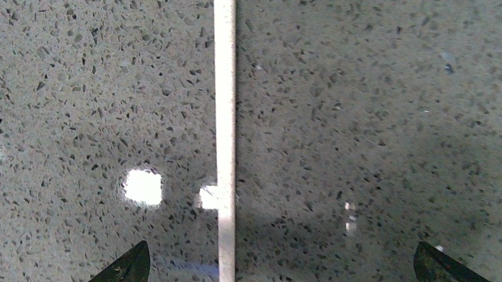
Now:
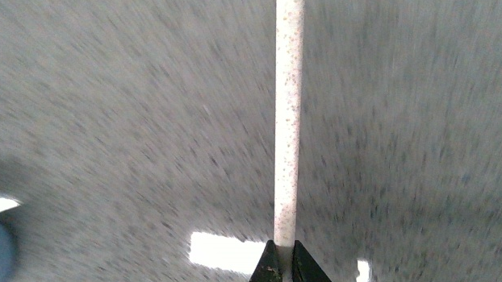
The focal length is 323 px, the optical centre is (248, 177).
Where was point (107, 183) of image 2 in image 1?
out of view
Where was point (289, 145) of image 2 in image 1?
moved
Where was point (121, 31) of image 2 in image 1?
out of view
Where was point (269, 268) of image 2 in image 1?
on the gripper
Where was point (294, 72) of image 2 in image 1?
moved
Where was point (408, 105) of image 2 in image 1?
out of view
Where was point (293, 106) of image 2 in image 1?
moved
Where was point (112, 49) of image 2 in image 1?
out of view
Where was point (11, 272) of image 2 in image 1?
out of view
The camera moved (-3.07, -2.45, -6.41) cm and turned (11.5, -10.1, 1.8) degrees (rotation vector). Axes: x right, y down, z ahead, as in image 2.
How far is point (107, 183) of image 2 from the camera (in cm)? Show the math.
Match in image 1: out of view, so can't triangulate
Depth by eye ≈ 21.2 cm
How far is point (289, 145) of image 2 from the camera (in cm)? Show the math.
Match in image 1: it moved, so can't triangulate
Depth by eye ≈ 8.4 cm
